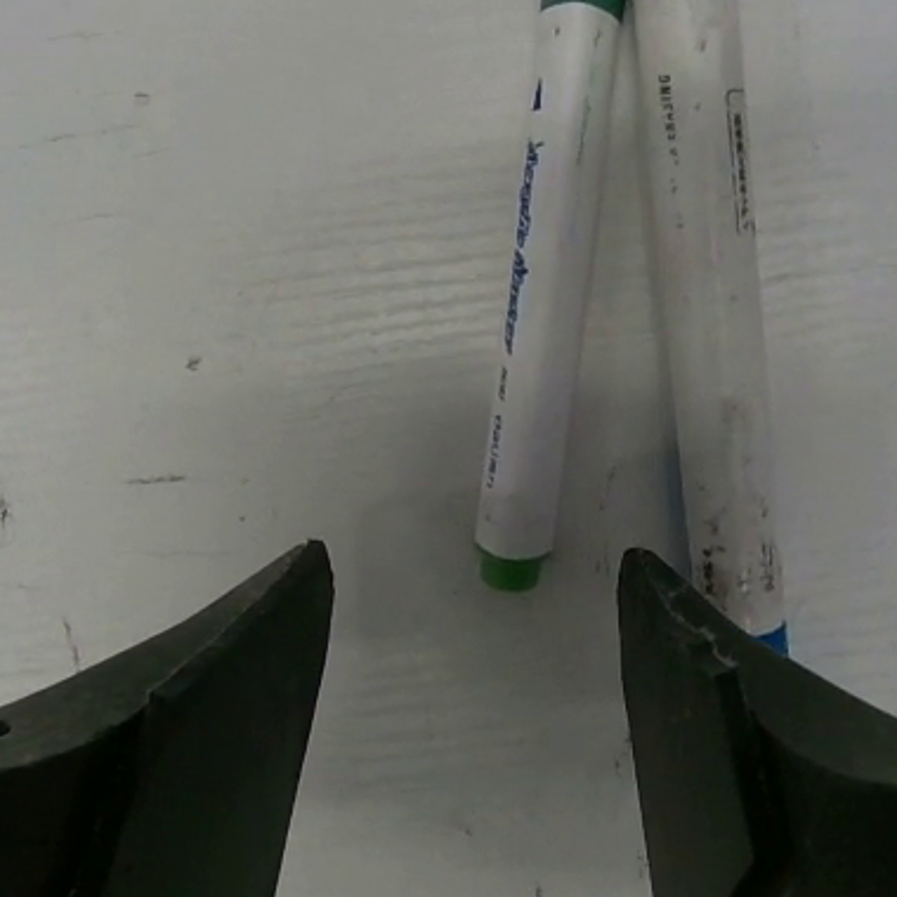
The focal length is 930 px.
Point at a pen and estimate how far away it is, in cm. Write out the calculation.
Location: (690, 88)
Edges: (655, 275), (756, 266)
Size in pixels = √((756 − 655)² + (275 − 266)²) = 101 px
Real size ≈ 1.5 cm
Distance = focal length × real size ÷ size in pixels = 930 × 1.5 ÷ 101 = 13.8 cm
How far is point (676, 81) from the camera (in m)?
0.135
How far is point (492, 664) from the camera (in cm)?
17.0
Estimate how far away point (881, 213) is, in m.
0.148
